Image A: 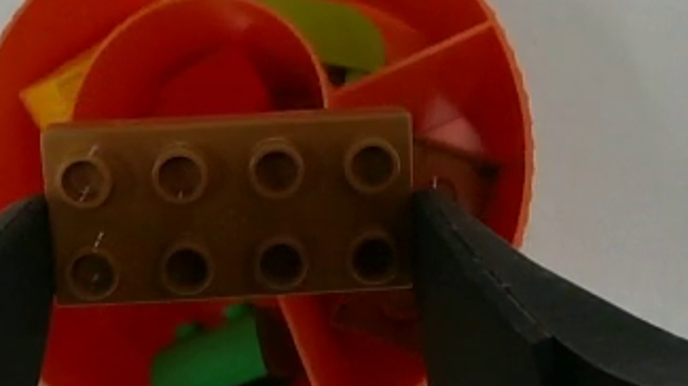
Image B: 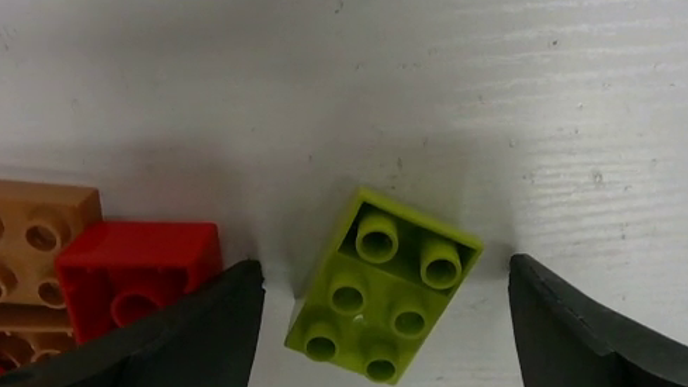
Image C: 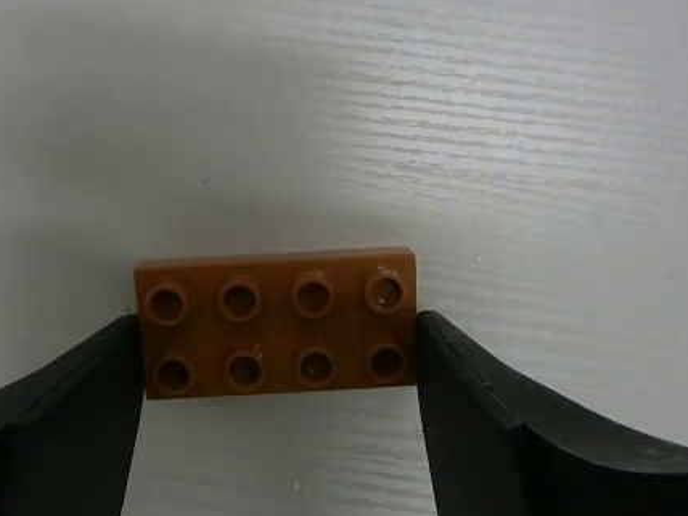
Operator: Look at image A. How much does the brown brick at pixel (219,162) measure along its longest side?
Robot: 6.0 cm
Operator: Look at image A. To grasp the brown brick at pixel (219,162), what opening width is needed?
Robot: 3.1 cm
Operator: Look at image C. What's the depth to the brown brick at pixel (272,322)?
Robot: 14.1 cm
